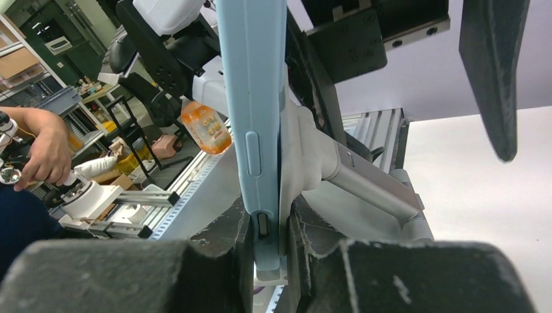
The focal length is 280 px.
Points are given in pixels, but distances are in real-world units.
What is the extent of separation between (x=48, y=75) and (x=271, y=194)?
351.9cm

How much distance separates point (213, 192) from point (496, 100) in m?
0.614

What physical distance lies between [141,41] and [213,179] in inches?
16.72

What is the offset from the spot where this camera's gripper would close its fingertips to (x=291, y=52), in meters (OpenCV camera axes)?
(0.011, -0.073, 0.001)

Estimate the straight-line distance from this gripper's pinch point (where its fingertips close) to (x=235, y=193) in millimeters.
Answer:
499

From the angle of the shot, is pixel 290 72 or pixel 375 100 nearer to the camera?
pixel 290 72

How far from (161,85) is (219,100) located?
0.291ft

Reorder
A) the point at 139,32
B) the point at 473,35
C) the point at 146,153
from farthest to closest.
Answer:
1. the point at 146,153
2. the point at 139,32
3. the point at 473,35

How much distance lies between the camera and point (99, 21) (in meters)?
4.645

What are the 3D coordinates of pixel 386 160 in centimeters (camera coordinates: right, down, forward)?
(20.8, 0.5, 51.9)

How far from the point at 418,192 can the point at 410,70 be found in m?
0.268

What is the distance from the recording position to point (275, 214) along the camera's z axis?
0.100 m

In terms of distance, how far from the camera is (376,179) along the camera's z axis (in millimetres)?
134

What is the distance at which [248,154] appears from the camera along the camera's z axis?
0.085 m

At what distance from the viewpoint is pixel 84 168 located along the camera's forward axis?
2311 millimetres

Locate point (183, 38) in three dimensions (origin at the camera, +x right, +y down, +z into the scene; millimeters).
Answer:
(-122, -158, 373)

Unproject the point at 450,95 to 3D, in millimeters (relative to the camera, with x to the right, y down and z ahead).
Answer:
(357, -125, 566)

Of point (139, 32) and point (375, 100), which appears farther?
point (375, 100)

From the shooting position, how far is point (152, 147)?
9.610 ft

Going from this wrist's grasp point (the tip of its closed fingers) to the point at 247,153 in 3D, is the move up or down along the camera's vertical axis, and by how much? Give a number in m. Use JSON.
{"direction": "up", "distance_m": 0.018}

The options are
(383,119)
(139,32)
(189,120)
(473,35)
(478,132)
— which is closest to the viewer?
(473,35)

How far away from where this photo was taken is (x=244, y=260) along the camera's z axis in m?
0.069

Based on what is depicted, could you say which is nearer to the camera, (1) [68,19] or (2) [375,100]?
(2) [375,100]

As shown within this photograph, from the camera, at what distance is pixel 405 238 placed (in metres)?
0.139

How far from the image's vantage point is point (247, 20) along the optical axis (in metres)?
0.062

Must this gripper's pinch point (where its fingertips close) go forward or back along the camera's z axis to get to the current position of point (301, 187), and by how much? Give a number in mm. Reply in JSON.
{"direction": "back", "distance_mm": 44}

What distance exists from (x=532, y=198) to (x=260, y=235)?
0.421 m
